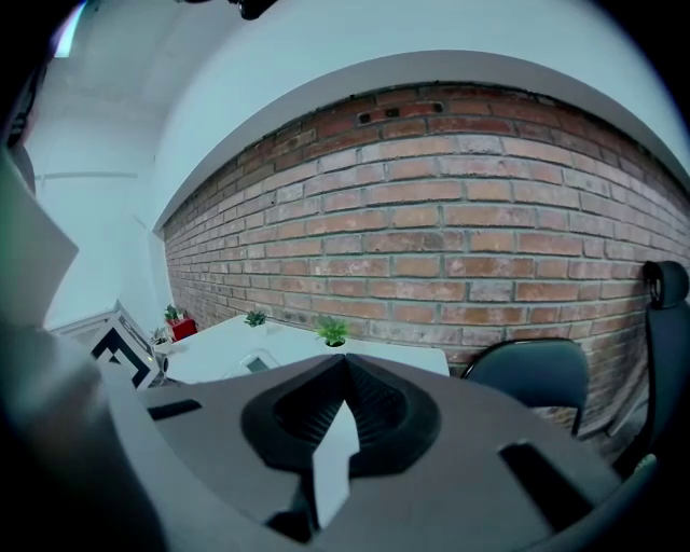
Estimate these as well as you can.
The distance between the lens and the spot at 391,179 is 34 centimeters.
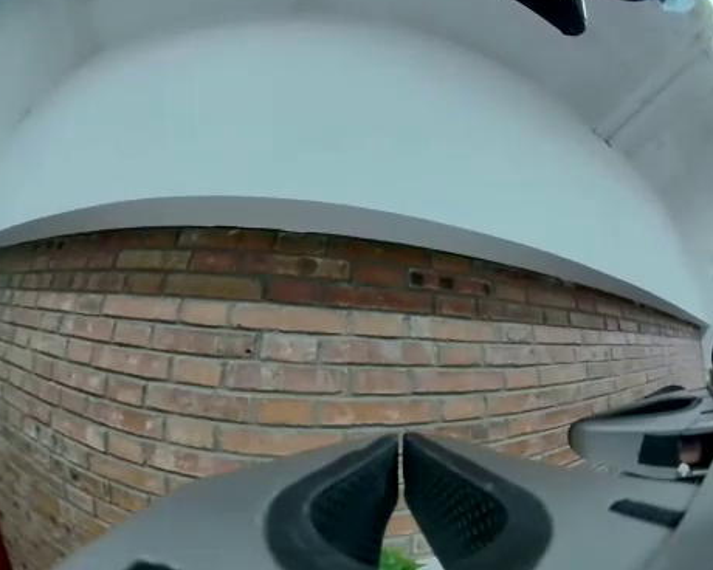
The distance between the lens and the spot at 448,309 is 49 centimeters.
